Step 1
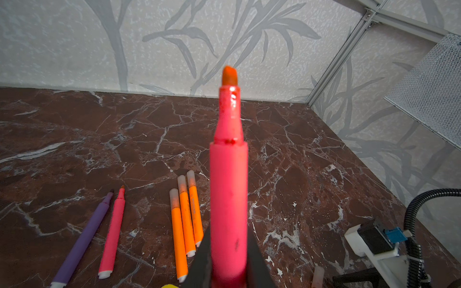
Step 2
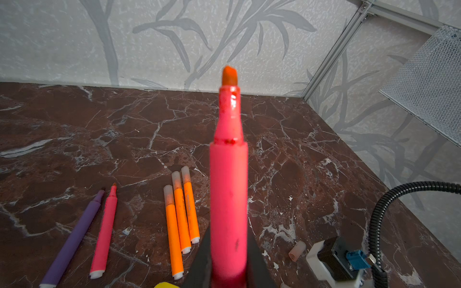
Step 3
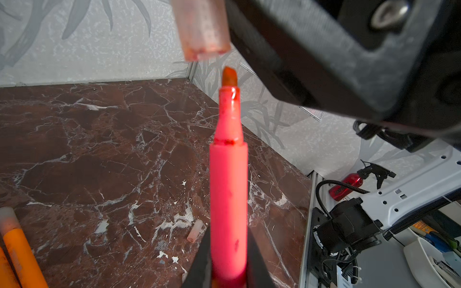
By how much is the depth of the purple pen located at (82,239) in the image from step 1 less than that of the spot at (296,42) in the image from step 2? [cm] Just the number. 38.9
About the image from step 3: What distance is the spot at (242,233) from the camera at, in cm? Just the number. 6.4
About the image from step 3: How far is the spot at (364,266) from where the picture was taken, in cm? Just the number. 43.9
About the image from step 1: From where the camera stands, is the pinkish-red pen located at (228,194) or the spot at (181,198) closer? pinkish-red pen located at (228,194)
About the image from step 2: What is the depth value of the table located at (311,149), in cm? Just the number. 53.4
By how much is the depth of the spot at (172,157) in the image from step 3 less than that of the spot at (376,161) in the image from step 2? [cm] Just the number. 20.7
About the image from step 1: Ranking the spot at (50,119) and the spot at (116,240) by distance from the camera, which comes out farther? spot at (50,119)
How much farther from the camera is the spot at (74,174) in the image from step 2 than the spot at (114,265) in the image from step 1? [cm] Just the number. 4.9
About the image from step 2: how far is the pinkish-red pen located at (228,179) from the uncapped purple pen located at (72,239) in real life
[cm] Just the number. 27.9
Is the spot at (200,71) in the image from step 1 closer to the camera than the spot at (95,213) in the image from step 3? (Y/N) N
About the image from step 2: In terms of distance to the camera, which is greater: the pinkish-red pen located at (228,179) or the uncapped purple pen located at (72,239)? uncapped purple pen
